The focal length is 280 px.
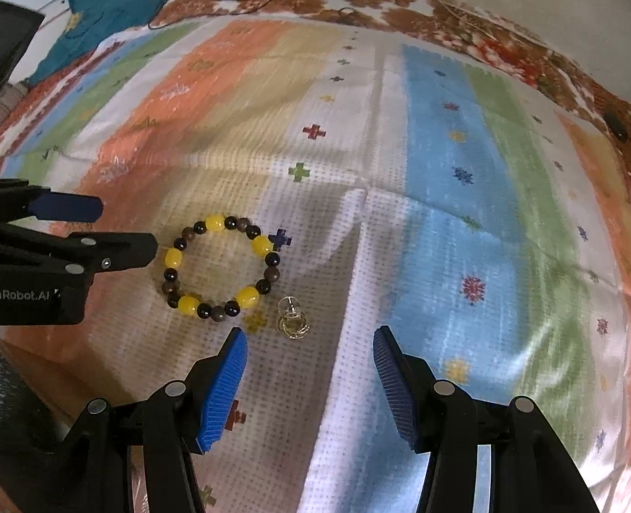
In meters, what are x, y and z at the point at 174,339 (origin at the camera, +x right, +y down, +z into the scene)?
(-0.089, 0.051, 0.158)

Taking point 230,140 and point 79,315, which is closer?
point 79,315

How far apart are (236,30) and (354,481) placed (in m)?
0.60

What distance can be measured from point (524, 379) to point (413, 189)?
0.17 meters

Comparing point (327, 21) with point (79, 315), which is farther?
point (327, 21)

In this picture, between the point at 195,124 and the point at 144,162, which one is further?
the point at 195,124

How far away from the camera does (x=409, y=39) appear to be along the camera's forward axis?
0.40 meters

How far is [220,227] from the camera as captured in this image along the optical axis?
7.47 inches

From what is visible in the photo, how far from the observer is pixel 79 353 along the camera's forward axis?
14.5cm

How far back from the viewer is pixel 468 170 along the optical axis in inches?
9.25

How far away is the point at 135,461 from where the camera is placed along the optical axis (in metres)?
0.11

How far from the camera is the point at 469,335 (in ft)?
0.54

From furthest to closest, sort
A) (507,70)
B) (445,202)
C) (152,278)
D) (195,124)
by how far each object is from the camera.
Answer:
1. (507,70)
2. (195,124)
3. (445,202)
4. (152,278)

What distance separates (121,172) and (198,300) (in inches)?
6.53

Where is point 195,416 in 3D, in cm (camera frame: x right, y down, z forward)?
(-3.5, 4.6, 6.7)

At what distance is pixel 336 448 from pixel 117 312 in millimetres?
168

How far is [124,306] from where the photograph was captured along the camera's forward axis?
164 millimetres

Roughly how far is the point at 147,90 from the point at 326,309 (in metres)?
0.36

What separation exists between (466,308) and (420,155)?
0.463 feet

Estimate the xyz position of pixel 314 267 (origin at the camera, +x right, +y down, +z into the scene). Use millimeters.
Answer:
(0, 7, 180)

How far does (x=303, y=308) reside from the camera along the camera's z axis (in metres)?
0.17

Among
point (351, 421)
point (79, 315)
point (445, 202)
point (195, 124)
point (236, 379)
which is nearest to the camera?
point (79, 315)

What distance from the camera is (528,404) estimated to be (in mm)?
60
